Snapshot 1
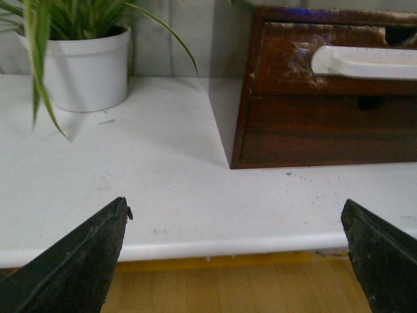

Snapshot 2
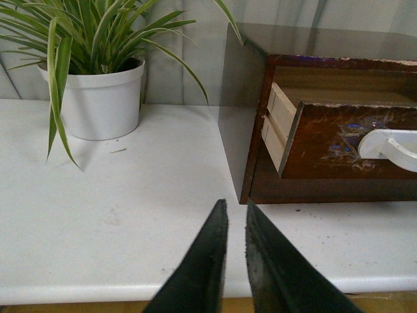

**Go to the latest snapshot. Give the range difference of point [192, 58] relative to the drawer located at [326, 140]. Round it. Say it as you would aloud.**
thirty-five centimetres

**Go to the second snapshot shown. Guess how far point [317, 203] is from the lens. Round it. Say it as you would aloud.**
thirty-nine centimetres

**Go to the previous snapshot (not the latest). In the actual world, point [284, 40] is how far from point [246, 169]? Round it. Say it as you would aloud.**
eighteen centimetres

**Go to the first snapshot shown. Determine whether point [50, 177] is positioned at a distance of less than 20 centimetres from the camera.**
no

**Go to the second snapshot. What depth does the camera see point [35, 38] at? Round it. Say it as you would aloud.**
forty-four centimetres

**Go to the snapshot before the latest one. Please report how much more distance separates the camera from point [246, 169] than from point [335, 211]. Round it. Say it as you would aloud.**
five centimetres

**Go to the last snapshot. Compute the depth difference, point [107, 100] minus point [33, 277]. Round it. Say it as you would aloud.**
eighteen centimetres

